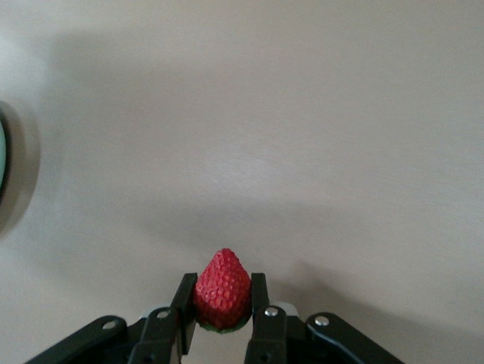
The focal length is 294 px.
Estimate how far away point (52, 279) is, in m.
0.29
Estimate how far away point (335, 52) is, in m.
0.20
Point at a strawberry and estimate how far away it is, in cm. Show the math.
Position in the image: (222, 291)
Opposite edges: (221, 249), (221, 329)
Apparent span = 329 - 249 = 80 px
Real span ≈ 3.9 cm
Depth = focal length × real span / apparent span = 294 × 3.9 / 80 = 14.3 cm
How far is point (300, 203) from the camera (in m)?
0.20
